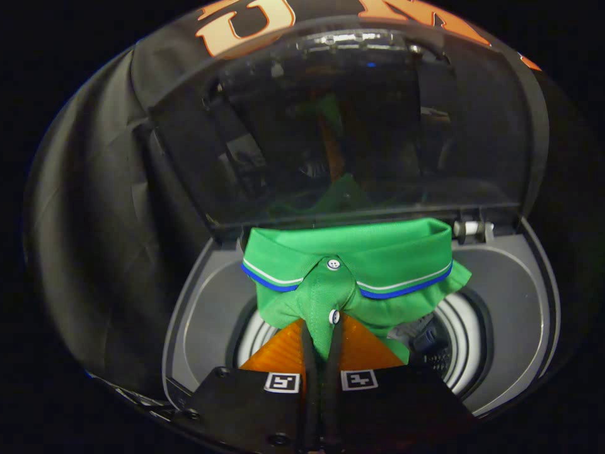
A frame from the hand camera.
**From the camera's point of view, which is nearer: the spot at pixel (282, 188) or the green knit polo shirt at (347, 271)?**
green knit polo shirt at (347, 271)

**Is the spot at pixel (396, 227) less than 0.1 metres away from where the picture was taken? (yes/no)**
No.

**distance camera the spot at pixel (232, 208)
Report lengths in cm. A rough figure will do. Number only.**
22

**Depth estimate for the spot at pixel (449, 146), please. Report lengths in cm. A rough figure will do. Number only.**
15

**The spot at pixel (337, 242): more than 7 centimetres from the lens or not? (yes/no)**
Yes.

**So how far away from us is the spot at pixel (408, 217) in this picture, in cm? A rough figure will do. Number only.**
17

